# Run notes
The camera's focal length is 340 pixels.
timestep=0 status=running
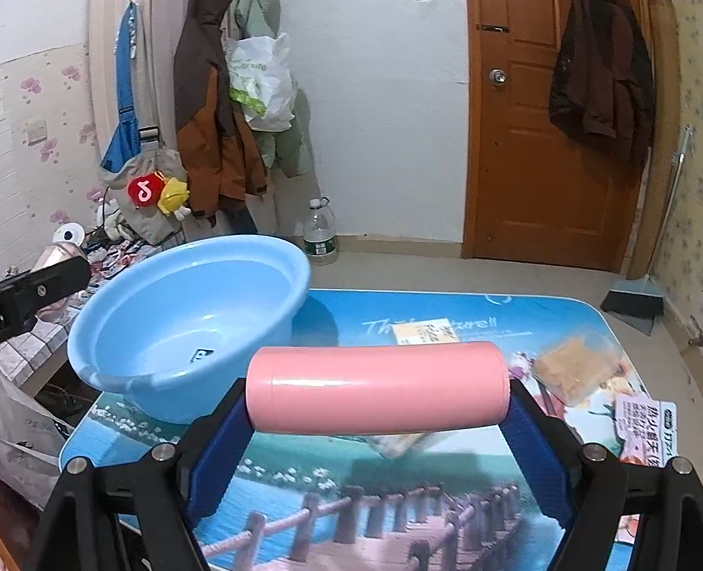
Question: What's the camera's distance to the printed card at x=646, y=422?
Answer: about 0.201 m

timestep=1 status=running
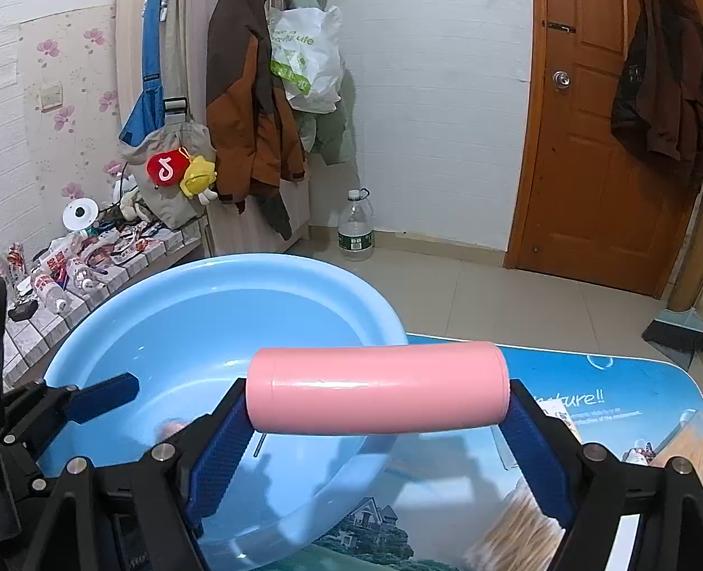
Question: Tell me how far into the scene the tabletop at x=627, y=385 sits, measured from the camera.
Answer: about 0.250 m

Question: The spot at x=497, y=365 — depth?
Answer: about 0.101 m

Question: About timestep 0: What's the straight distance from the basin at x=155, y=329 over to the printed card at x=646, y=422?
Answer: about 0.538 m

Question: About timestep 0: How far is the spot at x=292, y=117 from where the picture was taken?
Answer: about 1.192 m

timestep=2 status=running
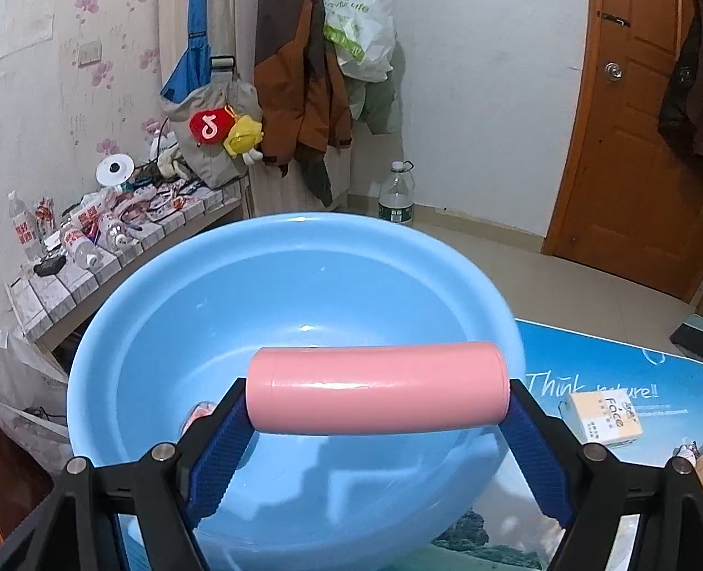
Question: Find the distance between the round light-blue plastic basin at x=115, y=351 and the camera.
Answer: about 0.176 m

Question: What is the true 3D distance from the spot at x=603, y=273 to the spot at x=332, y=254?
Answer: about 1.568 m

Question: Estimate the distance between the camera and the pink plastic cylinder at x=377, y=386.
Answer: about 0.101 m

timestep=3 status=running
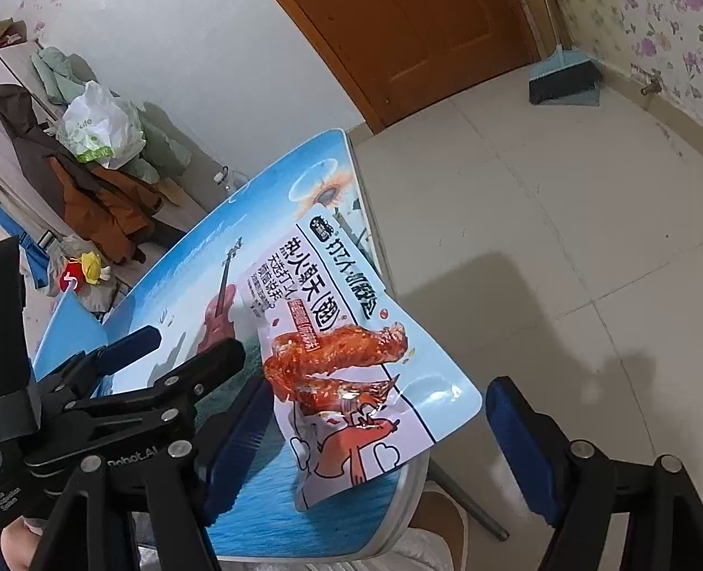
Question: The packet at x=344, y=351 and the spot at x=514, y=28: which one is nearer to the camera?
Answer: the packet at x=344, y=351

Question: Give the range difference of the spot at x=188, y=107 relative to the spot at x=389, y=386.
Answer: about 1.220 m

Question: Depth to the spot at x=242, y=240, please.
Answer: about 0.283 m

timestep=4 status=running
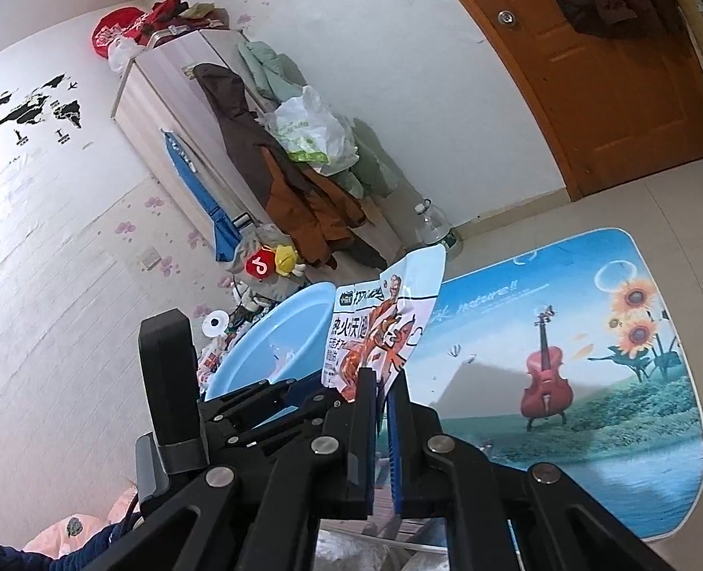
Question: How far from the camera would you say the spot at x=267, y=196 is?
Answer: about 1.256 m

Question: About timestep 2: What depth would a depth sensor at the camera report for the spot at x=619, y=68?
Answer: about 0.791 m

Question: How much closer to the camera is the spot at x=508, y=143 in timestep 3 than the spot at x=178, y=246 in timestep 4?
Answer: 0.499 m

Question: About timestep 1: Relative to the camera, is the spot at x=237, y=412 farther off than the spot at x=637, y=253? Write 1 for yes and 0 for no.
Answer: 0

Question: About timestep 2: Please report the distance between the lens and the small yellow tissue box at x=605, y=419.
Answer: about 0.184 m

